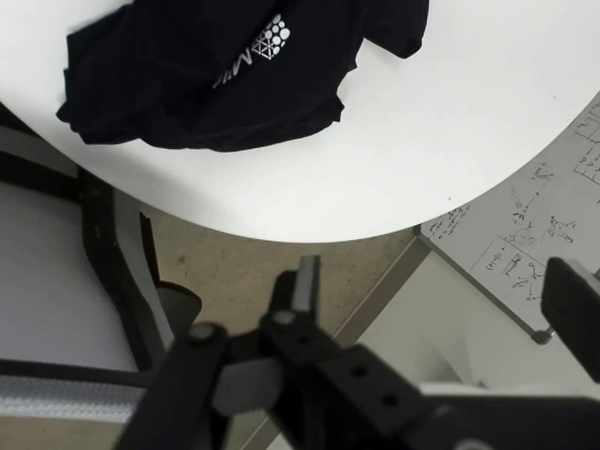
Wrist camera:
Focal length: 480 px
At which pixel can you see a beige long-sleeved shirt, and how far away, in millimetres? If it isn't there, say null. null
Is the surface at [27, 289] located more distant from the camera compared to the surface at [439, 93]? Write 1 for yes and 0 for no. 0
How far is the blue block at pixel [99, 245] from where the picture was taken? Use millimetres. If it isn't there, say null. null
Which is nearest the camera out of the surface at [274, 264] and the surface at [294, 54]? the surface at [294, 54]
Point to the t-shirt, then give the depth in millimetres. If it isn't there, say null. [203, 93], 434 millimetres
